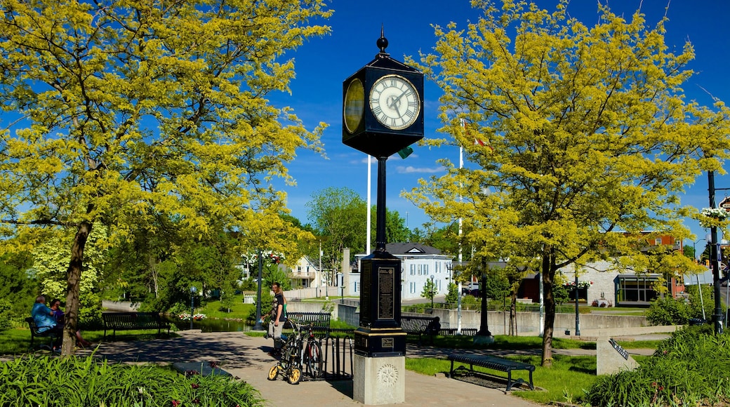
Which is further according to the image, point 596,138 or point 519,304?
point 519,304

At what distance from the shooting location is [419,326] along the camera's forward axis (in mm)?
21328

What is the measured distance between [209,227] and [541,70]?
913 cm

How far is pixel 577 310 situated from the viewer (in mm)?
33031

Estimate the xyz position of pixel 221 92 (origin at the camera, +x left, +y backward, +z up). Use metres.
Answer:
(2.88, -11.92, 2.23)

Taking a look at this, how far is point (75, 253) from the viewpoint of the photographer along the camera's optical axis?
1162 centimetres

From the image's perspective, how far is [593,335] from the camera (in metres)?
32.6

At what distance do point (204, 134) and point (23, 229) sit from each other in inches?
146

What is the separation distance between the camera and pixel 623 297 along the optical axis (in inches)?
2323

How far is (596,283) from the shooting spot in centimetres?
6062

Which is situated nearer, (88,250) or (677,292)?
(88,250)

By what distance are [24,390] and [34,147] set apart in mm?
4970

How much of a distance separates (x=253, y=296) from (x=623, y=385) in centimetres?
5256

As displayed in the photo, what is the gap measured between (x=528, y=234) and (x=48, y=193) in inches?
378

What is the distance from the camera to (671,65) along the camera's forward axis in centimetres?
1491

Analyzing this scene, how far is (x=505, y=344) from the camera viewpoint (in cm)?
2205

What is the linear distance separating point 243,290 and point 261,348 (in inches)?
1897

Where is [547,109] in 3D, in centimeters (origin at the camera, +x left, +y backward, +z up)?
(-445, -1452, 229)

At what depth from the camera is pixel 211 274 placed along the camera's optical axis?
5038 cm

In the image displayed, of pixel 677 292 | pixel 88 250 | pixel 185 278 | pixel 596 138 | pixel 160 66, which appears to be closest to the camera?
pixel 160 66

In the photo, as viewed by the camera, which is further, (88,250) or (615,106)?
(88,250)

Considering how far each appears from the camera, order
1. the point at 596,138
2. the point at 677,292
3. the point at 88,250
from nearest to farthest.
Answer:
the point at 596,138 → the point at 88,250 → the point at 677,292

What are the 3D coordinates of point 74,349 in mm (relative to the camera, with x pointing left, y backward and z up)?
(5909, -12094, -2965)
